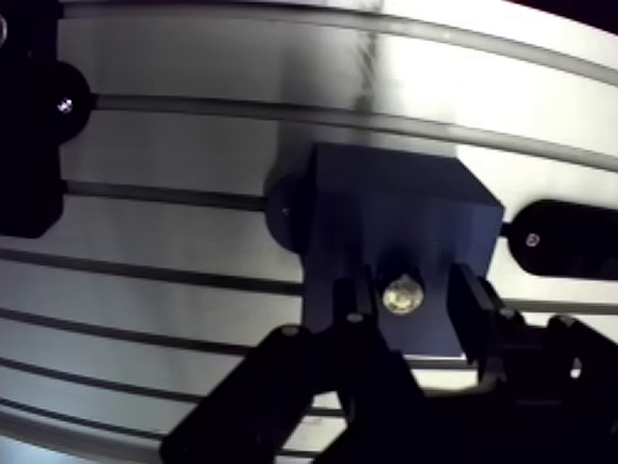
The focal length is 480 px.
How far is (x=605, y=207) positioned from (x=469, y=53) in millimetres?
127

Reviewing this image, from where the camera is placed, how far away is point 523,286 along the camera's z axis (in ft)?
0.882

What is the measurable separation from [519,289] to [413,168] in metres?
0.122

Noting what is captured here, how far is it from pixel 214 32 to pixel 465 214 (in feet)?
0.472

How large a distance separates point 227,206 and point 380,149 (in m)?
0.087

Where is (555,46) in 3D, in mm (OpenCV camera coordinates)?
(127, -97, 209)

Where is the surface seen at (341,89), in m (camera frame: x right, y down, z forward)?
(0.015, -0.069, 0.223)

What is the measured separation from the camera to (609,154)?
0.231 m

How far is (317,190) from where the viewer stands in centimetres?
17.2

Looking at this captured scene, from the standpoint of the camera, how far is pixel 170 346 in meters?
0.292

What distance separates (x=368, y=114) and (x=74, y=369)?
26.5 cm

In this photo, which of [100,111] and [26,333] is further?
[26,333]

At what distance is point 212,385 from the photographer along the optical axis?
0.304m

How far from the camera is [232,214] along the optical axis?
0.829ft

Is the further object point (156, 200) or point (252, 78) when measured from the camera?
point (156, 200)

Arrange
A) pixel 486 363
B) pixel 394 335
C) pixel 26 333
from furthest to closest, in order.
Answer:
pixel 26 333
pixel 394 335
pixel 486 363

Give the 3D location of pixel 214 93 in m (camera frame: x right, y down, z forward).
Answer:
(-0.047, -0.069, 0.224)

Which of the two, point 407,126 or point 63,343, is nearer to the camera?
point 407,126

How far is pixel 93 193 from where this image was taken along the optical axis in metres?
0.252

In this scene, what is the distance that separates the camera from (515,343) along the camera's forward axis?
0.112 meters

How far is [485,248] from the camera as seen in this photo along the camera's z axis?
0.179 metres

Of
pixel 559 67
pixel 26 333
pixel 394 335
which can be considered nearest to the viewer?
pixel 394 335
